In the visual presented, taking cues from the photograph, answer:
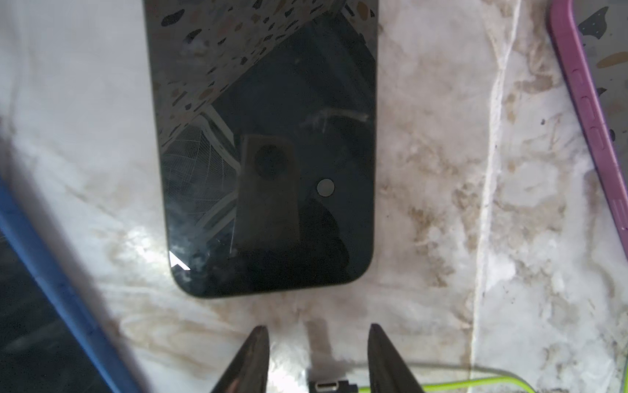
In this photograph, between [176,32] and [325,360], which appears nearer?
[176,32]

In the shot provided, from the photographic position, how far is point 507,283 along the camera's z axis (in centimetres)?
11.5

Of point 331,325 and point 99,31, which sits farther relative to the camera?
point 331,325

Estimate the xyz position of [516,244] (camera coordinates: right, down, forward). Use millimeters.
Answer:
(95, 21, 113)

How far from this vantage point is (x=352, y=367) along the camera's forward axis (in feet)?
0.34

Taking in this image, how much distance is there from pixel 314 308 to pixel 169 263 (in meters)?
0.06

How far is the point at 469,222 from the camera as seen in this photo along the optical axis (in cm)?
10.7

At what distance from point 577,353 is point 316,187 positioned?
169 millimetres

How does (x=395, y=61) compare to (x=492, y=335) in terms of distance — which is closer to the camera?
(x=395, y=61)

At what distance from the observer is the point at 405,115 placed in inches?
3.78

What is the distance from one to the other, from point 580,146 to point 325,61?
12.8cm

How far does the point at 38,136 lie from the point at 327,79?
0.09 metres

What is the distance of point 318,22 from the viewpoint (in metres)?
0.08

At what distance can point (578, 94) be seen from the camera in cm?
10.7

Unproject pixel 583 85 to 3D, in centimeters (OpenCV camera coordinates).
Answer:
(11.5, -4.5, 10.3)

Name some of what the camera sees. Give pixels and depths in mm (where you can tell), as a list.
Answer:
- purple-cased phone (596, 121): 107 mm
- blue-cased phone (46, 265): 76 mm
- black phone (269, 140)
- loose black plug (331, 389): 99 mm

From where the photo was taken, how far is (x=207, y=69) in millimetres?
75

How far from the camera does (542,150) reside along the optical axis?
0.11m
